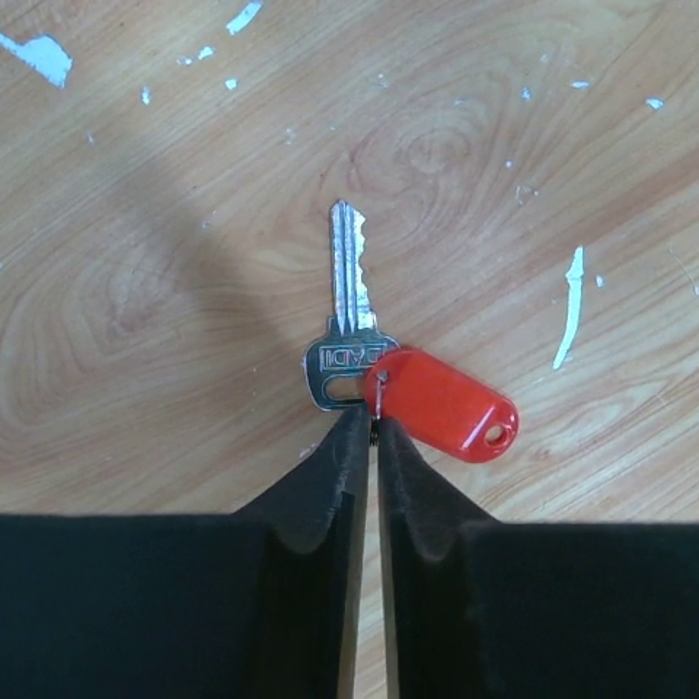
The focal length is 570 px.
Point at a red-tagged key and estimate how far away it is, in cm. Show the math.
Position in the image: (444, 408)
Edge pixels: (422, 440), (460, 371)
Apparent size = √((460 - 422)² + (440 - 371)²) = 79 px
Real size ≈ 2.1 cm
Depth = focal length × real size / apparent size = 570 × 2.1 / 79 = 15.2 cm
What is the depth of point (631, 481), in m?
0.180
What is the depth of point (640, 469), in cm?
17.9
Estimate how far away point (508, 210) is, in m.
0.143
